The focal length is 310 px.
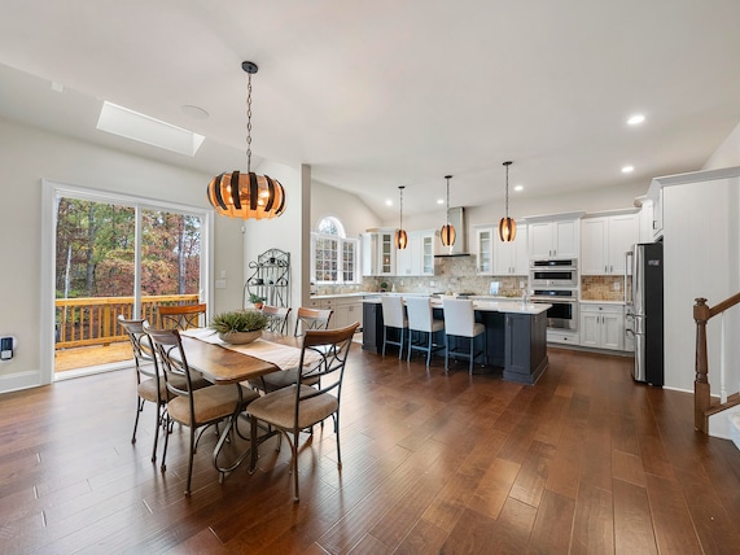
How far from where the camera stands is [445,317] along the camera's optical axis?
4.11 metres

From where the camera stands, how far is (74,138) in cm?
383

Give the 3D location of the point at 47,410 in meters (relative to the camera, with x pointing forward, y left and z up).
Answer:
(2.96, 3.11, -1.28)

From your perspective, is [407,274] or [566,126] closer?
[566,126]

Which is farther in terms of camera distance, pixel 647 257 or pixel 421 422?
pixel 647 257

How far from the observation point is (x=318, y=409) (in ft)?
6.48

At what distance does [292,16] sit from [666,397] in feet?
15.9

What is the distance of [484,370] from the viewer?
4.20m

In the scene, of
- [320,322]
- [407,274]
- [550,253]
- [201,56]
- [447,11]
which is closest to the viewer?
[447,11]

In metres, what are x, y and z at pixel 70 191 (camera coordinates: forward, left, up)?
(3.85, 3.76, 1.08)

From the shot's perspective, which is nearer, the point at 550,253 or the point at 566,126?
the point at 566,126

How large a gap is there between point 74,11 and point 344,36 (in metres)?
1.65

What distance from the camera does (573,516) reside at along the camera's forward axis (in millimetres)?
1634

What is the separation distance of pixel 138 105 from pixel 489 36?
3.21 m

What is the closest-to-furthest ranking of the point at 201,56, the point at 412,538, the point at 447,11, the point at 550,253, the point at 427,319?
the point at 412,538 → the point at 447,11 → the point at 201,56 → the point at 427,319 → the point at 550,253

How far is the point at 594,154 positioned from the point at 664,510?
4.04m

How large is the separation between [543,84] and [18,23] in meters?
3.80

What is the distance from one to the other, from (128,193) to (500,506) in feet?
17.7

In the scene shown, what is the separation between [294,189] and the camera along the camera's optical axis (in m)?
4.75

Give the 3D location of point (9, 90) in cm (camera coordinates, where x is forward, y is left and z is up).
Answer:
(311, 365, 190)

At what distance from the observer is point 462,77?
2497mm

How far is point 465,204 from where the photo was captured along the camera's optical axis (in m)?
6.63

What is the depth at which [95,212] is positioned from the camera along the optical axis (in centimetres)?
416
